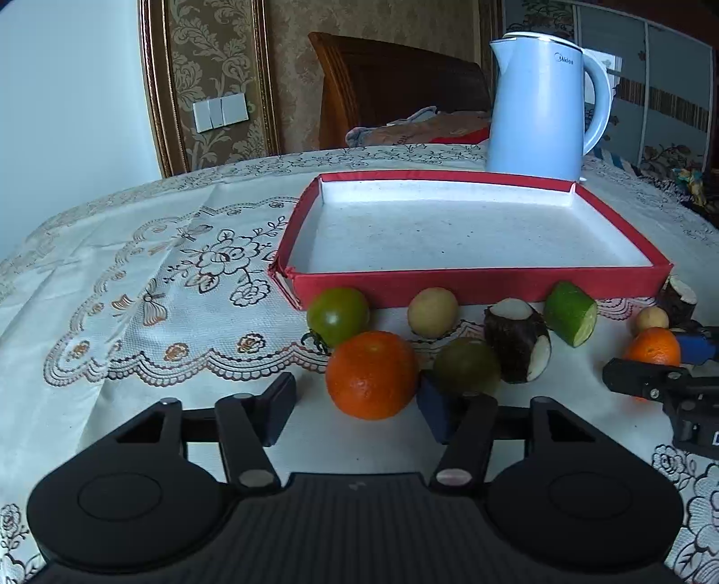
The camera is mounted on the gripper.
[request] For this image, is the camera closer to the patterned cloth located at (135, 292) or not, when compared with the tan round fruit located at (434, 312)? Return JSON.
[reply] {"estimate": false}
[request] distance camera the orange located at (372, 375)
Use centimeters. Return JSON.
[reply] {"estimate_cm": 13.6}
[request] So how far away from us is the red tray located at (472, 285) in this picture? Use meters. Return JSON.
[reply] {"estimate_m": 0.197}
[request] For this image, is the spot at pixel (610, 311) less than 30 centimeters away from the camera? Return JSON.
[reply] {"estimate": true}
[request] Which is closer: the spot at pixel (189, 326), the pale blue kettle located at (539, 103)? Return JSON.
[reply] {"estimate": "spot at pixel (189, 326)"}
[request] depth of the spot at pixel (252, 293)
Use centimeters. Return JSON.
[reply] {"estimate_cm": 23.5}
